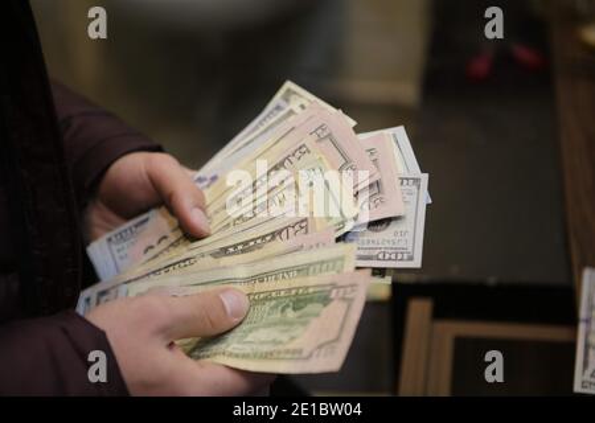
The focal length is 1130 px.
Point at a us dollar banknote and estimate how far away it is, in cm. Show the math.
Pixel: (291, 325)
Edge pixels: (192, 357), (364, 302)
Apparent size = sqrt((364 - 192)**2 + (357 - 302)**2) = 181 px
Physical size ~ 11.9 cm
Depth = focal length * physical size / apparent size = 1130 * 11.9 / 181 = 74.3 cm
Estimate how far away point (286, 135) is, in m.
0.86
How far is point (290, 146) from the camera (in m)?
0.85
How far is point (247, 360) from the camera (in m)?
0.75
